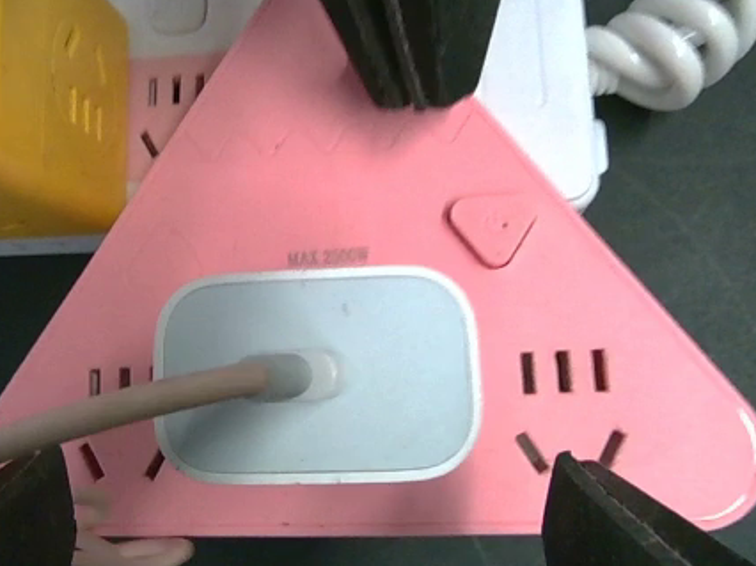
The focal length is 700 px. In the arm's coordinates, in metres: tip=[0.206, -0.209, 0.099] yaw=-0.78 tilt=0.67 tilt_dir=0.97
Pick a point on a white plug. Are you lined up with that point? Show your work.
White plug: pixel (322, 375)
Where the gripper would land if it went straight down: (309, 496)
Error right in the image ≈ 0.004 m
Error up in the image ≈ 0.016 m
Image right, in the arm's axes = (cos(yaw), sin(yaw)) = (cos(-0.78), sin(-0.78)) = (0.711, -0.703)
Image up, in the arm's axes = (-sin(yaw), cos(yaw)) = (0.703, 0.711)
Move = error right × image right + error up × image up = 0.004 × (0.711, -0.703) + 0.016 × (0.703, 0.711) = (0.014, 0.009) m
Goal = tip + move = (0.206, -0.209) + (0.014, 0.009) = (0.220, -0.200) m
Length of the move = √(0.014² + 0.009²) = 0.017 m
Lined up (within 0.02 m)? 0.017 < 0.02, so yes
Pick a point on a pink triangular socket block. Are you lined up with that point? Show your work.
Pink triangular socket block: pixel (490, 339)
Where the gripper would land if it went straight down: (309, 496)
Error right in the image ≈ 0.029 m
Error up in the image ≈ 0.025 m
Image right, in the arm's axes = (cos(yaw), sin(yaw)) = (cos(-0.78), sin(-0.78)) = (0.711, -0.703)
Image up, in the arm's axes = (-sin(yaw), cos(yaw)) = (0.703, 0.711)
Move = error right × image right + error up × image up = 0.029 × (0.711, -0.703) + 0.025 × (0.703, 0.711) = (0.038, -0.003) m
Goal = tip + move = (0.206, -0.209) + (0.038, -0.003) = (0.244, -0.212) m
Length of the move = √(0.038² + (-0.003)²) = 0.038 m
Lined up (within 0.02 m)? 0.038 ≥ 0.02, so no
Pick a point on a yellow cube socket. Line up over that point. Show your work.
Yellow cube socket: pixel (45, 141)
Where the gripper would land if it went straight down: (309, 496)
Error right in the image ≈ -0.056 m
Error up in the image ≈ 0.063 m
Image right, in the arm's axes = (cos(yaw), sin(yaw)) = (cos(-0.78), sin(-0.78)) = (0.711, -0.703)
Image up, in the arm's axes = (-sin(yaw), cos(yaw)) = (0.703, 0.711)
Move = error right × image right + error up × image up = -0.056 × (0.711, -0.703) + 0.063 × (0.703, 0.711) = (0.004, 0.084) m
Goal = tip + move = (0.206, -0.209) + (0.004, 0.084) = (0.210, -0.125) m
Length of the move = √(0.004² + 0.084²) = 0.084 m
Lined up before moving (within 0.02 m)? 0.084 ≥ 0.02, so no
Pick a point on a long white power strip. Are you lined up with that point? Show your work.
Long white power strip: pixel (542, 20)
Where the gripper would land if it went straight down: (309, 496)
Error right in the image ≈ 0.048 m
Error up in the image ≈ 0.105 m
Image right, in the arm's axes = (cos(yaw), sin(yaw)) = (cos(-0.78), sin(-0.78)) = (0.711, -0.703)
Image up, in the arm's axes = (-sin(yaw), cos(yaw)) = (0.703, 0.711)
Move = error right × image right + error up × image up = 0.048 × (0.711, -0.703) + 0.105 × (0.703, 0.711) = (0.108, 0.041) m
Goal = tip + move = (0.206, -0.209) + (0.108, 0.041) = (0.314, -0.168) m
Length of the move = √(0.108² + 0.041²) = 0.116 m
Lined up (within 0.02 m)? 0.116 ≥ 0.02, so no
